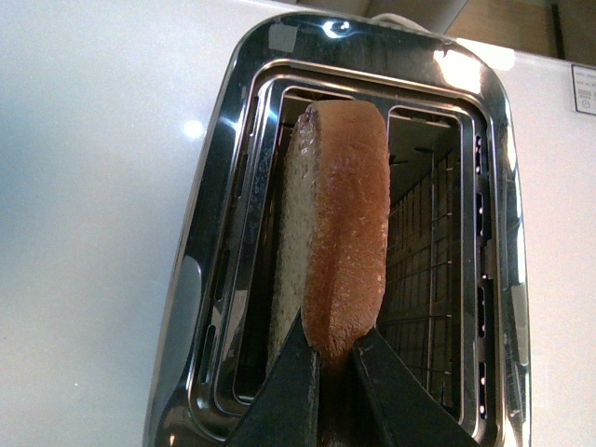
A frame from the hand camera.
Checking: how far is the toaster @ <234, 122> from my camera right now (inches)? 7.0 in
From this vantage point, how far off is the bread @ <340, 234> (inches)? 3.2 in
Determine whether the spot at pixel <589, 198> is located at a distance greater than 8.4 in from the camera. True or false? true
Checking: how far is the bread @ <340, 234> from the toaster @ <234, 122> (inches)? 4.6 in
